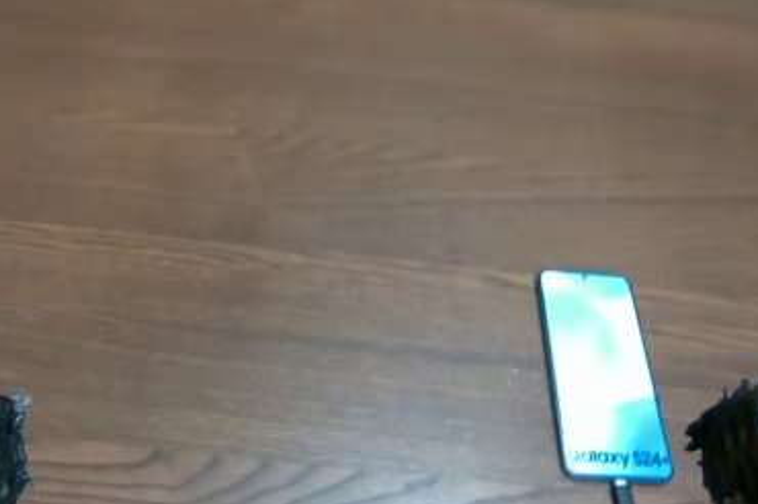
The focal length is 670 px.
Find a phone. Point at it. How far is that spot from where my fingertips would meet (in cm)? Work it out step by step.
Where the fingertips would meet: at (339, 433), depth ≈ 9.5 cm
Phone: at (601, 373), depth ≈ 48.6 cm
Forward = object depth − fingertip depth = 48.6 − 9.5 = 39.1 cm
Right of the fingertips ≈ 18.8 cm
Down from the fingertips ≈ 9.5 cm
Distance = √(forward² + right² + down²) = √(39.1² + 18.8² + 9.5²) = 44.4 cm
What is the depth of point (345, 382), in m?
0.471
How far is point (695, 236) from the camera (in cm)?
58.0
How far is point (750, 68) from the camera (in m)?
0.727
